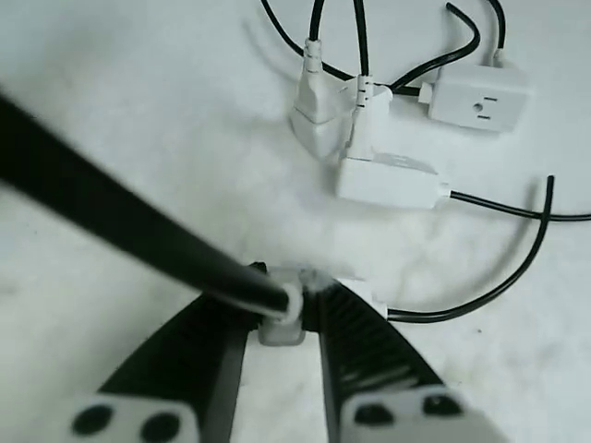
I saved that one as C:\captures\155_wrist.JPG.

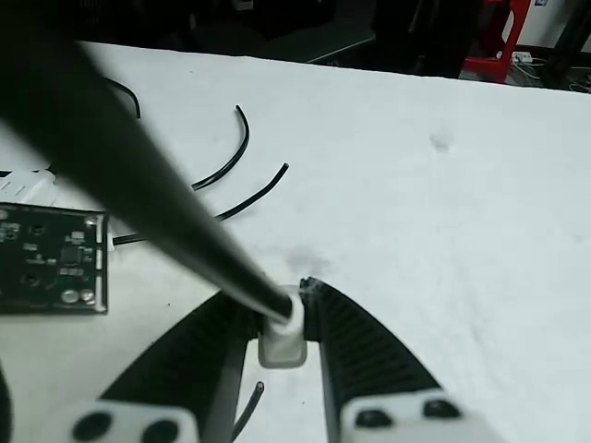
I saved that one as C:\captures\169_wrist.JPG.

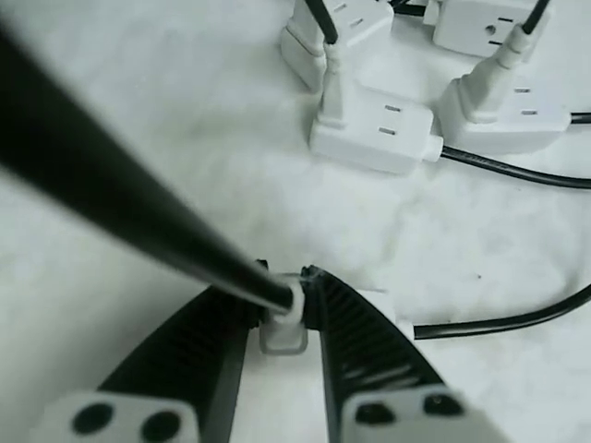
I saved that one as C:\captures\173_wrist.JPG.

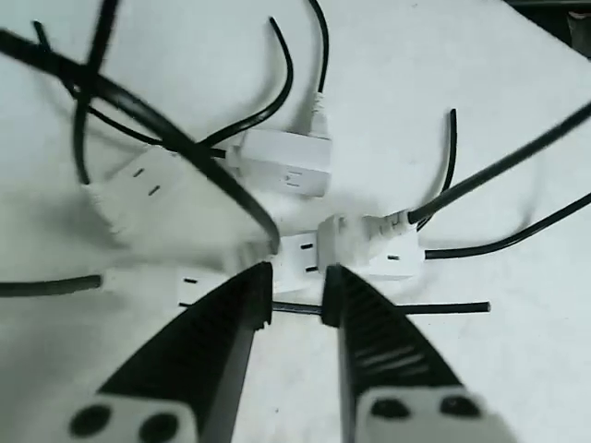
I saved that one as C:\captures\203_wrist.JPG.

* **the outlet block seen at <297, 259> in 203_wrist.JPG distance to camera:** 21 centimeters.
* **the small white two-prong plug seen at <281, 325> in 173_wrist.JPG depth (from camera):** 12 centimeters.
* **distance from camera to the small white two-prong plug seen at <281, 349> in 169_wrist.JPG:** 12 centimeters.
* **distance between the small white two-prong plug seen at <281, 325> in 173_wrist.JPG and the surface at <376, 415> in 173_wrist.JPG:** 5 centimeters.
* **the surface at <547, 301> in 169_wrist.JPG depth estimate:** 26 centimeters.
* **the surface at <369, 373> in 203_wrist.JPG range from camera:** 9 centimeters.
